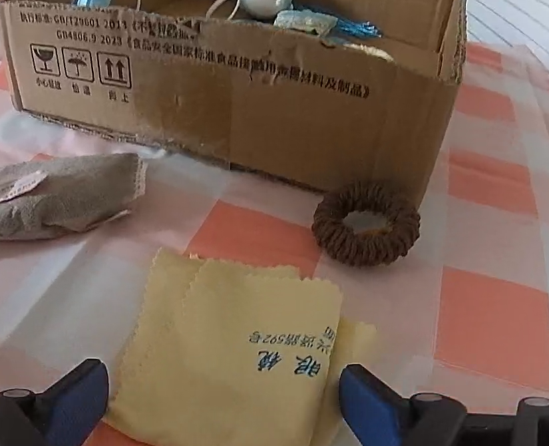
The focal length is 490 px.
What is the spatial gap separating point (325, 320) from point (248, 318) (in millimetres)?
27

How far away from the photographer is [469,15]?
64.5cm

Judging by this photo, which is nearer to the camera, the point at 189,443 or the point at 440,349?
the point at 189,443

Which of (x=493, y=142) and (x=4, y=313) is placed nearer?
(x=4, y=313)

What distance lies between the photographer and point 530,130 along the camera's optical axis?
1.113 feet

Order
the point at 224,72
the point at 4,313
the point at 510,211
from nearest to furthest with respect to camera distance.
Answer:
the point at 4,313
the point at 224,72
the point at 510,211

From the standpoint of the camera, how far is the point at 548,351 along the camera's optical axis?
0.188 m

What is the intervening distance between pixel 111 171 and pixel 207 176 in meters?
0.050

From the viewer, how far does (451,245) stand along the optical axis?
23.2cm

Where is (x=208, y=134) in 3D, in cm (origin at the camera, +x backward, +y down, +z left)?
(-24.9, -4.5, 3.3)

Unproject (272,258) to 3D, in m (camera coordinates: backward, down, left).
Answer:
(-0.217, 0.015, 0.001)

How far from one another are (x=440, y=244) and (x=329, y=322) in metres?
0.094

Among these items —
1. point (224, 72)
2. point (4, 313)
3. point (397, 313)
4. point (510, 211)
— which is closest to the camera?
point (4, 313)

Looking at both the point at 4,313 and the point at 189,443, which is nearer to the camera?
the point at 189,443

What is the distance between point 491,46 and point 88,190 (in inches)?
17.43

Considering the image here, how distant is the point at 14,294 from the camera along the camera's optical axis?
0.600ft

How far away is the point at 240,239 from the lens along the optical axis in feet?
0.733

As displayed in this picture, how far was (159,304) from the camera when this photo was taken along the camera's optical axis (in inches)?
7.13

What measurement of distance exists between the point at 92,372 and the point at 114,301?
63 mm

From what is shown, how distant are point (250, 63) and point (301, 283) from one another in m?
0.103

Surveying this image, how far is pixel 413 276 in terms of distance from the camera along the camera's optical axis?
0.215m

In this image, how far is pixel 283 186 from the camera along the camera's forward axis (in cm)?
25.6

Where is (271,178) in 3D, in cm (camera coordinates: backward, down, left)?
(-25.8, -2.3, 0.1)
